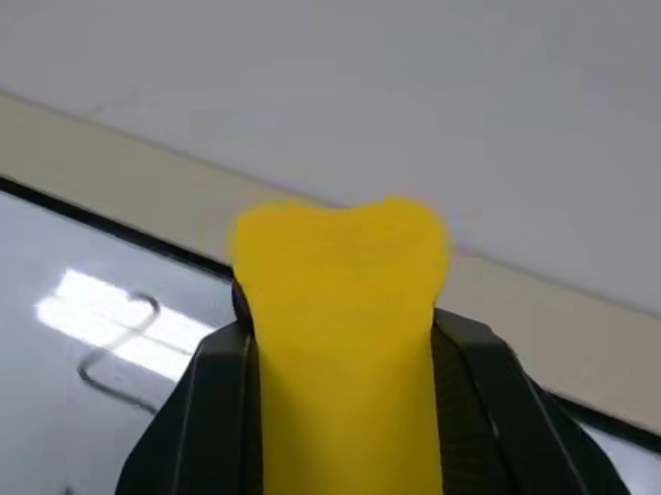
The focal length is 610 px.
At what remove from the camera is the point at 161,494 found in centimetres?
6.1

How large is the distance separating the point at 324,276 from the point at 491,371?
30 millimetres

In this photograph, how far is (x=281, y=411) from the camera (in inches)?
3.37

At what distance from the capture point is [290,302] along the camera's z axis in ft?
0.306

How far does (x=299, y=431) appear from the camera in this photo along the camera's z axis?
8.5 cm

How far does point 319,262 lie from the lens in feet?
0.321

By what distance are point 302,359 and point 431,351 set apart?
0.020 meters

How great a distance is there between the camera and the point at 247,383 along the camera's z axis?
0.078 meters

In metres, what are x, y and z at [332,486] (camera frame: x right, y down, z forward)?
(0.000, 0.033, 0.083)

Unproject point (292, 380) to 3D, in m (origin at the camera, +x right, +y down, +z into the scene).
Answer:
(-0.006, 0.019, 0.087)

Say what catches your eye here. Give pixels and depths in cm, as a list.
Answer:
- eraser (348,376): 8.8 cm

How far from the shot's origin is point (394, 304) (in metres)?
0.095

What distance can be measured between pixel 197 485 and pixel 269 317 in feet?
0.113

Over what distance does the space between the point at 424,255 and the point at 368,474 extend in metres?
0.037

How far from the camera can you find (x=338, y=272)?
0.097 meters
